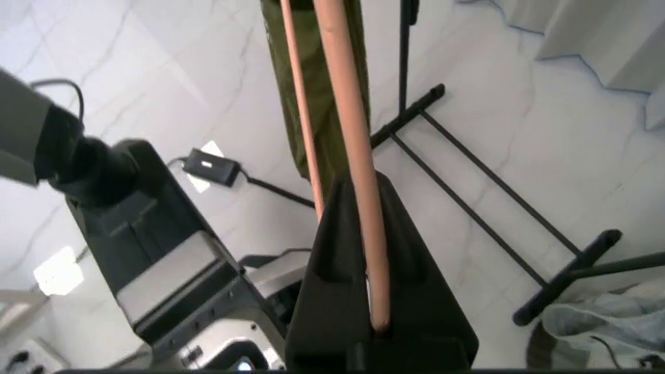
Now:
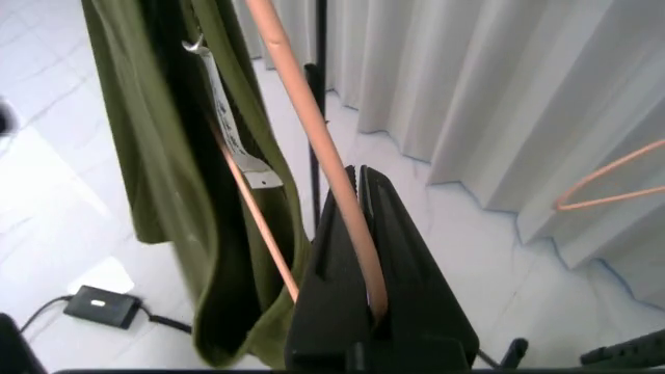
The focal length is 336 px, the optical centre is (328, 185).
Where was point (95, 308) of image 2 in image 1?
[205, 167]
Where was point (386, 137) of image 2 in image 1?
[489, 5]
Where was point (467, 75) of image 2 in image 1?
out of view
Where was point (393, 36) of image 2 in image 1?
out of view
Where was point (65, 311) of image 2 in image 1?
[184, 168]
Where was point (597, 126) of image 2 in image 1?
out of view
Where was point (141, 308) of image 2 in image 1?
[241, 170]
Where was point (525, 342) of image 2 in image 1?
[618, 234]
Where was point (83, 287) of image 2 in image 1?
[194, 150]
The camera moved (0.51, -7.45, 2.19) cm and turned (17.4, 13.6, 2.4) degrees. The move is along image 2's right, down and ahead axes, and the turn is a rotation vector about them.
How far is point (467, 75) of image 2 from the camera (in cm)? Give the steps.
In image 1: out of view, so can't triangulate
Depth by eye ≈ 110.1 cm
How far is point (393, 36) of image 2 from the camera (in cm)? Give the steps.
In image 1: out of view, so can't triangulate
Depth by eye ≈ 123.3 cm
